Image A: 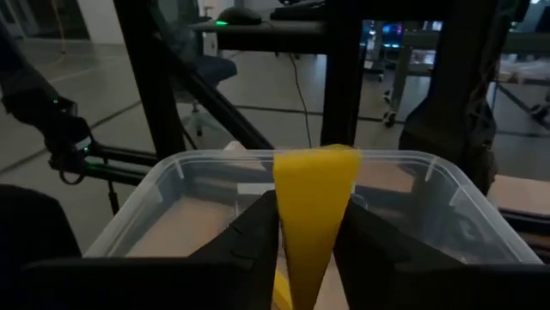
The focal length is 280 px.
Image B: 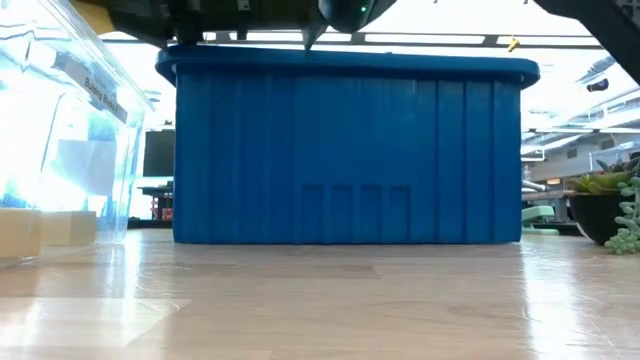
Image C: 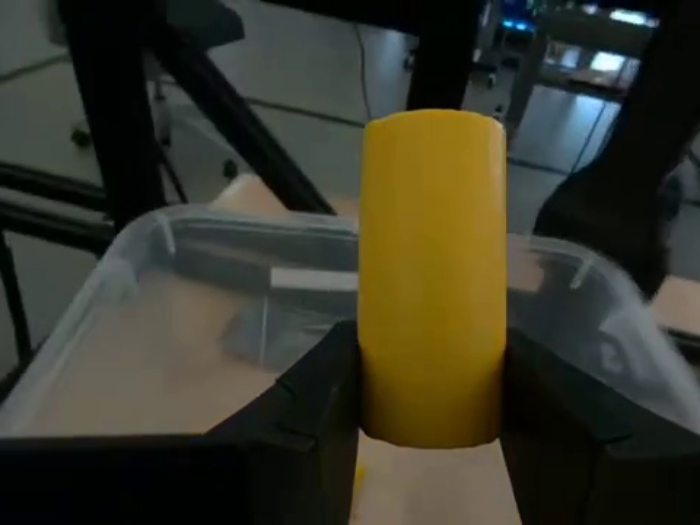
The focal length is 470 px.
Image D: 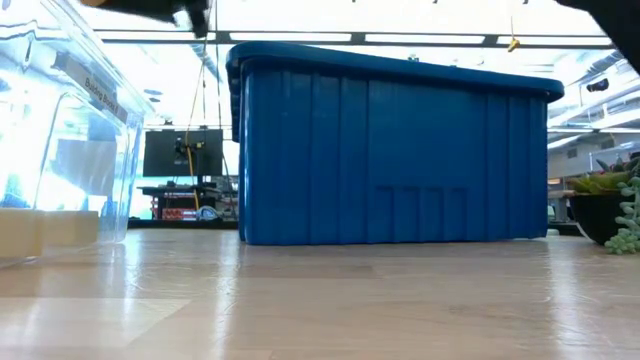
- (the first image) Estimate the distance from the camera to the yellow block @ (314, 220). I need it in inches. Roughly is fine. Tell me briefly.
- About 3 inches.
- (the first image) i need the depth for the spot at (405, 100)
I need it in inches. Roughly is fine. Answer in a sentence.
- The depth is 96 inches.
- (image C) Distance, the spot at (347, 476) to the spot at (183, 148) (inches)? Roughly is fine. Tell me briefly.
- roughly 80 inches
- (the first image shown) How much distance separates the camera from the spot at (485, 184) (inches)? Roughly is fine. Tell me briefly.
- Close to 11 inches.
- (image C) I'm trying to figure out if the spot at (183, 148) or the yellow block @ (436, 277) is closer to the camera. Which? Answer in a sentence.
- The closer one is the yellow block @ (436, 277).
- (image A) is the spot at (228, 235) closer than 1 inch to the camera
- no
